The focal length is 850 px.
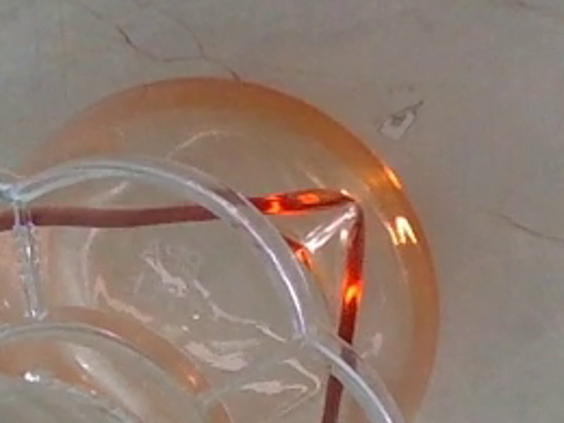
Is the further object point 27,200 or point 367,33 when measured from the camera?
point 27,200

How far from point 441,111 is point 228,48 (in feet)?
0.169

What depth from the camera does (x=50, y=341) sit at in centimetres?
21.5

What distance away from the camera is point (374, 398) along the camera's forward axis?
0.680 ft

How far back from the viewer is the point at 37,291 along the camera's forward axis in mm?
216

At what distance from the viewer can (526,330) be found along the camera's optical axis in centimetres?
19.9

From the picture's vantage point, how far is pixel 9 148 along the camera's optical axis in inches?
8.41

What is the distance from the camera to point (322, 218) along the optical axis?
0.201 metres

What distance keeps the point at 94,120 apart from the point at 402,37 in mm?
76

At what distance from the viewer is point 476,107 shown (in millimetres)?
192

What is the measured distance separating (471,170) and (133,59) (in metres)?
0.084

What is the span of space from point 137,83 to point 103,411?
81 millimetres

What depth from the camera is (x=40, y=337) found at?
0.214 meters

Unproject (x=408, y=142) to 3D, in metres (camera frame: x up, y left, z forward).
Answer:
(0.016, -0.030, 0.196)

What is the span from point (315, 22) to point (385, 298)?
6.7 centimetres

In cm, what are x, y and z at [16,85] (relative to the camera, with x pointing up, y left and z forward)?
(3.1, 6.4, 21.1)

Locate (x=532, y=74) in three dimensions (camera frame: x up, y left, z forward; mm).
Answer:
(31, -57, 188)

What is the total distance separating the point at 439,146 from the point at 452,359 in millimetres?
51

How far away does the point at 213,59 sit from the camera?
0.658 ft
